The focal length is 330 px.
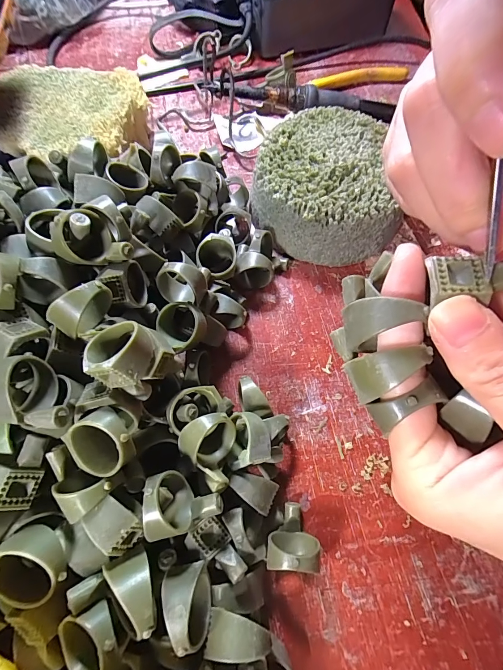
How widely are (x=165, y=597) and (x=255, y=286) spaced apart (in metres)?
0.17

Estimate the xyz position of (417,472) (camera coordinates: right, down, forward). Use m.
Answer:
(0.052, 0.043, 0.104)

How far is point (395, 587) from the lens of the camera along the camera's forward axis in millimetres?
163

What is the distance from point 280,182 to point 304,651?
24.8 cm

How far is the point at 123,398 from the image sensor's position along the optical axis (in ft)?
0.46

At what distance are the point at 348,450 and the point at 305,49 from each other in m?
0.37

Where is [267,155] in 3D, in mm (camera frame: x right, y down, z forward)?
(10, -117, 217)

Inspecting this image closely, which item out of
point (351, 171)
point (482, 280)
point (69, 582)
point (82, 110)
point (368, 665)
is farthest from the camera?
point (82, 110)

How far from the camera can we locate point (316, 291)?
0.748 ft

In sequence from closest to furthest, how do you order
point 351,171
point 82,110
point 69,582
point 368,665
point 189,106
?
point 69,582 < point 368,665 < point 351,171 < point 82,110 < point 189,106

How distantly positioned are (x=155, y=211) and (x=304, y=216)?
0.291 ft

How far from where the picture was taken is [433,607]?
6.28 inches

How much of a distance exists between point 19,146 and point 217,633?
0.30 m

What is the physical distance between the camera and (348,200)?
7.99 inches

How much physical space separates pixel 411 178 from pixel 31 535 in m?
0.18

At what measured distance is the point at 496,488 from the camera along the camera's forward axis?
0.09 metres

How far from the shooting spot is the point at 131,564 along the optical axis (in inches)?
4.96

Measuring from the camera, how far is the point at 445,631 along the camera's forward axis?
156 millimetres

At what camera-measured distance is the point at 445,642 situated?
15.4cm

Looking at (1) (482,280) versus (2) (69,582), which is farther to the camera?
(2) (69,582)

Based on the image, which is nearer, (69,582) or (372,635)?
(69,582)

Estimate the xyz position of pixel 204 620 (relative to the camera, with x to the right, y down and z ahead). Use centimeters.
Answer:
(-1.9, 11.2, 13.1)

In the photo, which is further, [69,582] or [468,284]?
[69,582]
